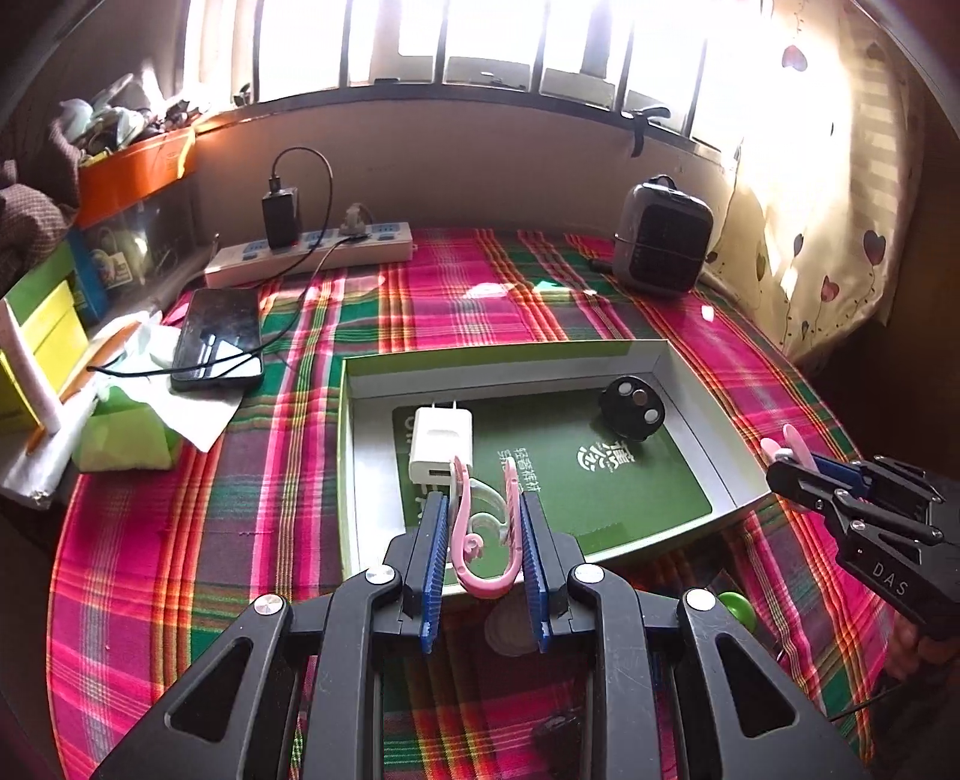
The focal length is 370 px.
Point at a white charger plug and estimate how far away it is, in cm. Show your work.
Pixel: (440, 442)
Edges: (410, 447), (472, 447)
Apparent size = 472 - 410 = 62 px
Actual size ≈ 3.2 cm
Depth = focal length × actual size / apparent size = 370 × 3.2 / 62 = 19.1 cm
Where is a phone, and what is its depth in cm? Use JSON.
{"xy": [219, 339], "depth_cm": 23.9}
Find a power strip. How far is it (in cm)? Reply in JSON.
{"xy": [311, 251], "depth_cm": 34.8}
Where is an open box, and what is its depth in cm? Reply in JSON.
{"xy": [504, 350], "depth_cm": 23.5}
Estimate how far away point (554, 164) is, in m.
0.462
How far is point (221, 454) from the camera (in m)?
0.193
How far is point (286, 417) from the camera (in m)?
0.220
